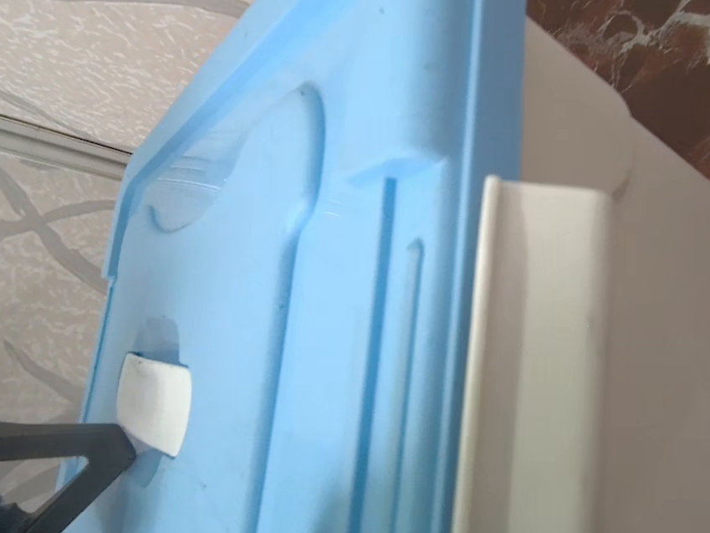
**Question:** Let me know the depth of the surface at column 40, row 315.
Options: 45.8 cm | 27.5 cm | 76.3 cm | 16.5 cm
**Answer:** 76.3 cm

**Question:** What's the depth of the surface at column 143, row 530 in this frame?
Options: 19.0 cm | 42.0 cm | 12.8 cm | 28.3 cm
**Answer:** 19.0 cm

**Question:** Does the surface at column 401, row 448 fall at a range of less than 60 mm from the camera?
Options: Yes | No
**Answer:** No

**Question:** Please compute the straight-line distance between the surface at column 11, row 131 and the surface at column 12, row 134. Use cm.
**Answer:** 0.3 cm.

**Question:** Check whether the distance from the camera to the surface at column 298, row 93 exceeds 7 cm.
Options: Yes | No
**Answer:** Yes

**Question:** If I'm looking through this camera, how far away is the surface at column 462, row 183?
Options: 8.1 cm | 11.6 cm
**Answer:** 8.1 cm

